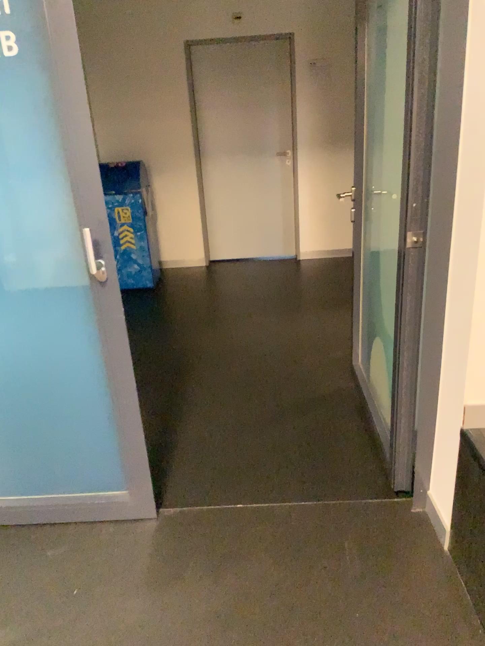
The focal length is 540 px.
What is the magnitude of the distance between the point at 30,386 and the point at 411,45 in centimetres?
163

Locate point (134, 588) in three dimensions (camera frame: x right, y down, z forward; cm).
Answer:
(-35, 89, 175)

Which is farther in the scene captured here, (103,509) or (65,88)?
(103,509)

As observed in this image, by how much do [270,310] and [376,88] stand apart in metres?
2.02

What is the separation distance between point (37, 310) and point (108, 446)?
0.58 m

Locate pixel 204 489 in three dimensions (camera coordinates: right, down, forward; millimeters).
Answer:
(-150, 707, 2193)

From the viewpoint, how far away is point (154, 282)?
193 inches

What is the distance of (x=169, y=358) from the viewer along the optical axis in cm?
346

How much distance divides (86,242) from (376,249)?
1490 mm

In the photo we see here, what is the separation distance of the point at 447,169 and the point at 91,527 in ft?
5.70

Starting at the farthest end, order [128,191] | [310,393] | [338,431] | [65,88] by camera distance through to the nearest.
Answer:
1. [128,191]
2. [310,393]
3. [338,431]
4. [65,88]

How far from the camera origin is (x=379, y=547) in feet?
6.03

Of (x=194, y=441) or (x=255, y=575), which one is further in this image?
(x=194, y=441)

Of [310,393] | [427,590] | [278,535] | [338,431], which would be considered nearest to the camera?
[427,590]

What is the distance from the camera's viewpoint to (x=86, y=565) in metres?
1.85

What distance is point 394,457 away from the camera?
81.4 inches

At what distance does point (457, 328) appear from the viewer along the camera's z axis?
65.9 inches

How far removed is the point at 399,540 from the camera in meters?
1.86

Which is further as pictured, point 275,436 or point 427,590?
point 275,436

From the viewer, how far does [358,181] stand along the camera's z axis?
251 centimetres

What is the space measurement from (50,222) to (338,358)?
6.86 feet

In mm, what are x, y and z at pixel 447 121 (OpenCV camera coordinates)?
(576, -546, 1510)

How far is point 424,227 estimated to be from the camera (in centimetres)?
165
